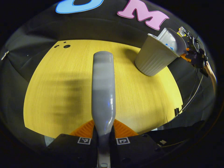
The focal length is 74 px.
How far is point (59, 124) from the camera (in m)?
0.22
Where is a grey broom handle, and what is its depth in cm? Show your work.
Location: (103, 93)
Edges: (91, 109), (115, 109)
Span in the image = 115 - 91 = 24 px
Real span ≈ 3.2 cm
Depth = focal length * real span / span in the image = 74 * 3.2 / 24 = 9.9 cm
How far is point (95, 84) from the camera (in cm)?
10.1
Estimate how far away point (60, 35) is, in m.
0.40
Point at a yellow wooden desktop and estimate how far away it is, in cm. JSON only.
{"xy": [60, 93], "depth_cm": 28.1}
